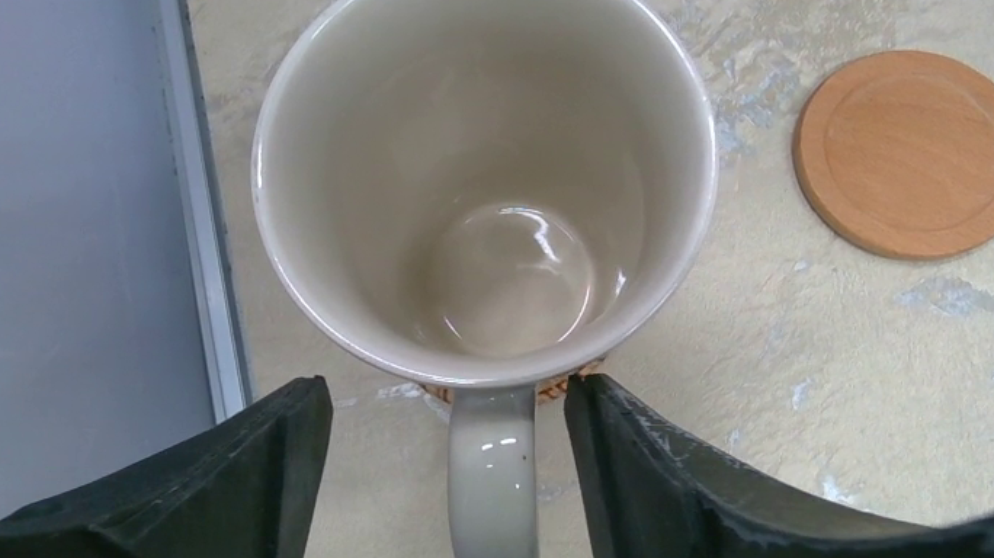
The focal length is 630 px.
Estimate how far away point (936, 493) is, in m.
0.23
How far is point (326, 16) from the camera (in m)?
0.13
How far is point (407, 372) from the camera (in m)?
0.12
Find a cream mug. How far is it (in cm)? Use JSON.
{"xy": [484, 166], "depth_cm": 21.7}
